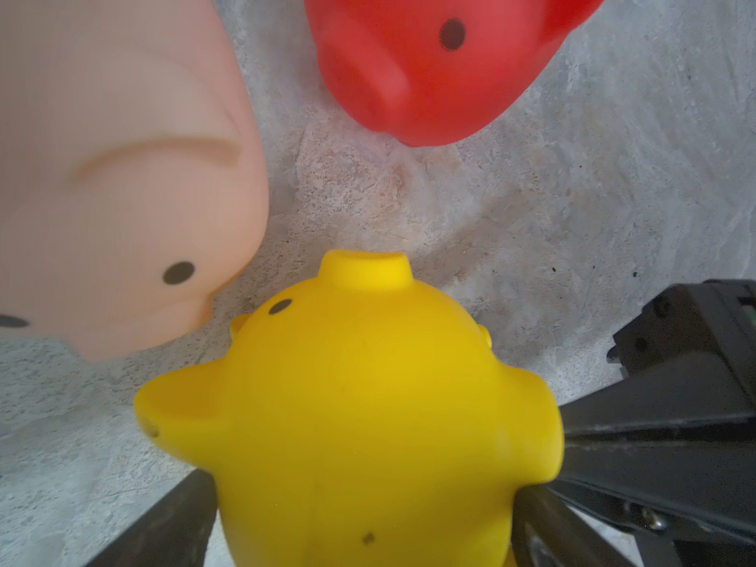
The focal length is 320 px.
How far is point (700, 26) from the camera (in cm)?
23.4
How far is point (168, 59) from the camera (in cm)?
6.5
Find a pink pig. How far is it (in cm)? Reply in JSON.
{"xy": [94, 193], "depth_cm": 6.4}
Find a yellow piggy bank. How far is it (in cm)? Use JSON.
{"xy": [362, 428], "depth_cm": 7.3}
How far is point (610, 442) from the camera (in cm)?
10.3
